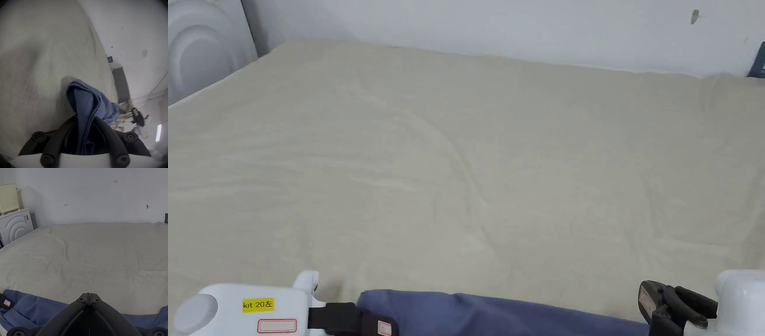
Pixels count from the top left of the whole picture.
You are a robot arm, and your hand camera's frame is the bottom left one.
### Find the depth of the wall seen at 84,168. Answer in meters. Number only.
0.905

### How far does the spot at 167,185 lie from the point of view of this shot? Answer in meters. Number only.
0.664

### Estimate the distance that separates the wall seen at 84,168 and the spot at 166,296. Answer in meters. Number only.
1.323

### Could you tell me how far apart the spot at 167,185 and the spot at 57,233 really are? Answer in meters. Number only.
1.267

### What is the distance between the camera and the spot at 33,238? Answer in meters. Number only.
0.879

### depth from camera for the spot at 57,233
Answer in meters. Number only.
0.901

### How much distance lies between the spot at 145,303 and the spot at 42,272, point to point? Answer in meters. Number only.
0.401

